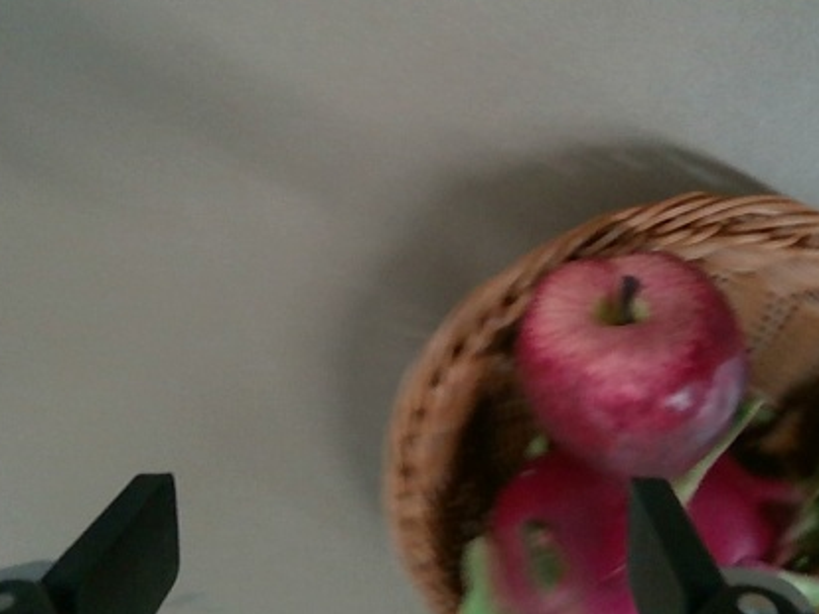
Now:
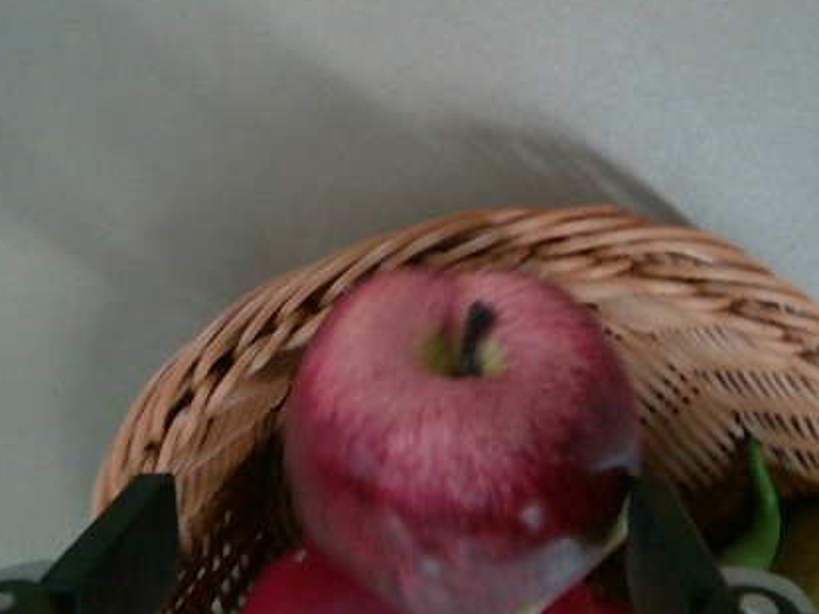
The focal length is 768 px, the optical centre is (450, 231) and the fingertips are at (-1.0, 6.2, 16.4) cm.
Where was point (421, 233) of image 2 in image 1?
[572, 237]
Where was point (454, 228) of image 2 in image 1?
[593, 229]
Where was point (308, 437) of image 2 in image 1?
[532, 375]
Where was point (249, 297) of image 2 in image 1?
[465, 302]
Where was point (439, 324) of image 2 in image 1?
[603, 294]
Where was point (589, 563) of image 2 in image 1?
[726, 432]
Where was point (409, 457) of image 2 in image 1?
[600, 375]
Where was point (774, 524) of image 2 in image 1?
out of view
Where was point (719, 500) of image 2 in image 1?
out of view
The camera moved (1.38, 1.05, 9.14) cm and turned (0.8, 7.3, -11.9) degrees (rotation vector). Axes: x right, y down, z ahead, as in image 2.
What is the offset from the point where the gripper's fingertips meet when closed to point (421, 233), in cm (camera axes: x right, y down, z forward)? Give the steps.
In image 1: (572, 237)
Lens distortion: small
Without the rotation = (572, 237) rotated by (-0.8, -7.3, 11.9) degrees = (469, 262)
Disparity in x = 469 - 421 = 48 px
Pixels from centre = 469 - 450 = 19 px
Depth = (focal length · move right - pixels from centre · move ahead) / disparity = (768 · 1.38 - 19 · 9.14) / 48 = (1059.84 - 173.66) / 48 = 886.18 / 48 = 18.5 cm
Right of the camera = (x - centre x) · depth / focal length = (421 - 450) · 18.5 / 768 = -0.7 cm
Down from the camera = (y - centre y) · depth / focal length = (233 - 231) · 18.5 / 768 = 0.0 cm
From the fingertips = (right, down, depth) - fingertips = (-0.7, 0.0, 18.5) - (-1.0, 6.2, 16.4) = (0.3, -6.2, 2.1) cm
Would closing now pinch that exact spot? no
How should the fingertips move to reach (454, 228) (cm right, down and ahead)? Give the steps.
In image 1: (593, 229)
Lens distortion: small
Without the rotation = (593, 229) rotated by (-0.8, -7.3, 11.9) degrees = (491, 259)
Disparity in x = 491 - 454 = 37 px
Pixels from centre = 491 - 450 = 41 px
Depth = (focal length · move right - pixels from centre · move ahead) / disparity = (768 · 1.38 - 41 · 9.14) / 37 = (1059.84 - 374.74) / 37 = 685.1 / 37 = 18.5 cm
Right of the camera = (x - centre x) · depth / focal length = (454 - 450) · 18.5 / 768 = 0.1 cm
Down from the camera = (y - centre y) · depth / focal length = (228 - 231) · 18.5 / 768 = -0.1 cm
From the fingertips = (right, down, depth) - fingertips = (0.1, -0.1, 18.5) - (-1.0, 6.2, 16.4) = (1.1, -6.3, 2.1) cm
Would closing now pinch that exact spot? no
